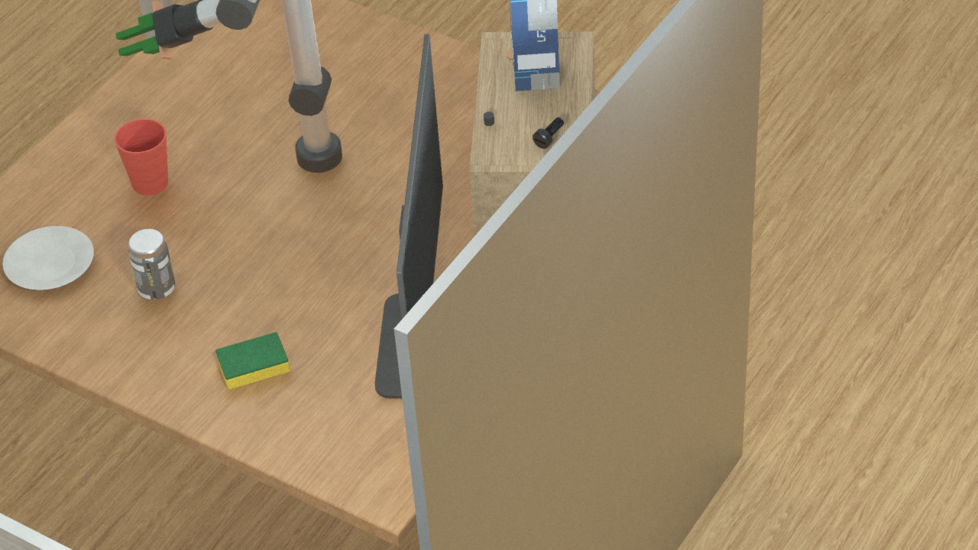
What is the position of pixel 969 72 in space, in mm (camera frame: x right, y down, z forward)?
(1112, -467, 5135)

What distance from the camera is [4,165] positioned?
5.078 m

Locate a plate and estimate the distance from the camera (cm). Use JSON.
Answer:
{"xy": [48, 257], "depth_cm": 365.8}

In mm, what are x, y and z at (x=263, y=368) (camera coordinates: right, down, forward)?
(-349, 145, 3428)

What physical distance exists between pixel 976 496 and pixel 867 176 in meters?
0.917

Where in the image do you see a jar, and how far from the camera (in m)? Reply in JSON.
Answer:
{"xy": [151, 264], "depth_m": 3.520}

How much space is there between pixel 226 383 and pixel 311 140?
517mm

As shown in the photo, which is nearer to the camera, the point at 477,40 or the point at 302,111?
the point at 302,111

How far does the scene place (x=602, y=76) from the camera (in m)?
5.194

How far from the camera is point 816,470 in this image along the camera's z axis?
432.6cm

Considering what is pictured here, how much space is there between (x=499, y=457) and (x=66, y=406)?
1544mm

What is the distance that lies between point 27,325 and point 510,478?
32.76 inches

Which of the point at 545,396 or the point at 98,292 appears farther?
the point at 98,292

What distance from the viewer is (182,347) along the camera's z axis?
3503 mm

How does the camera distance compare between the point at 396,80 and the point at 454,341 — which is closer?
the point at 454,341

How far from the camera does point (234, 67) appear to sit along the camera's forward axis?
13.080ft

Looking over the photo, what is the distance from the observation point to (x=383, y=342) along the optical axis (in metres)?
3.476

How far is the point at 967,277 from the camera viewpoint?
467.2 centimetres

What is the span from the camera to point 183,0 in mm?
5478
